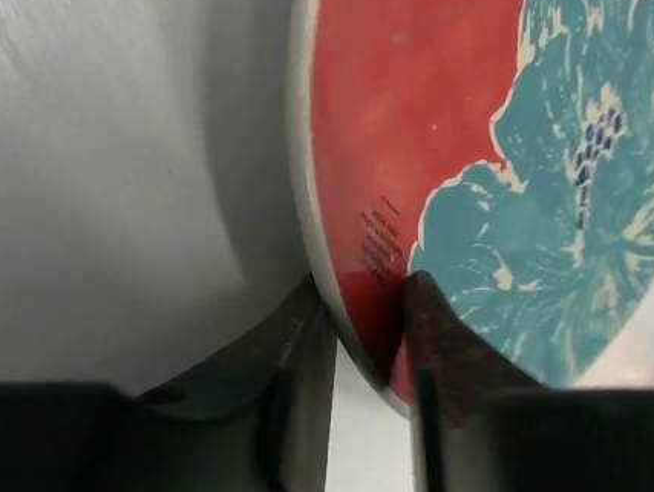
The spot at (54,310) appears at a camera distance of 0.108m.
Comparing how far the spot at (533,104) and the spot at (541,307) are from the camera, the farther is the spot at (541,307).
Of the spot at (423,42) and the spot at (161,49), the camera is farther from the spot at (423,42).
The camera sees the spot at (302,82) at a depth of 0.108m.
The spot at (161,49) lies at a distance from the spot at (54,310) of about 0.048m.
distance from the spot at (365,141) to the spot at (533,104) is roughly 0.070m
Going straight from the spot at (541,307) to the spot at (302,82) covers 0.129m.
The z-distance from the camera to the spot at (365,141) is 0.125m.
